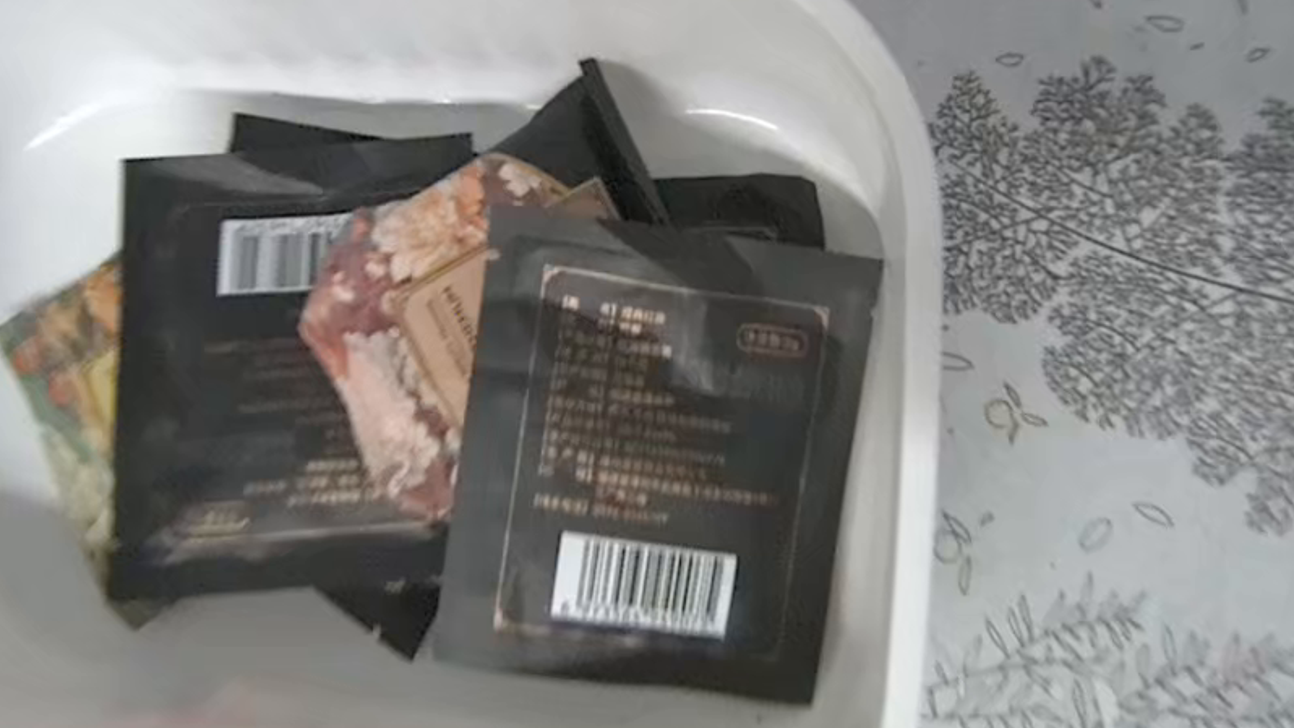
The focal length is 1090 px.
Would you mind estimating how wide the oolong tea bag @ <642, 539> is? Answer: 7.7 centimeters.
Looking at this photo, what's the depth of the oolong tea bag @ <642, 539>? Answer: 21.7 centimeters.
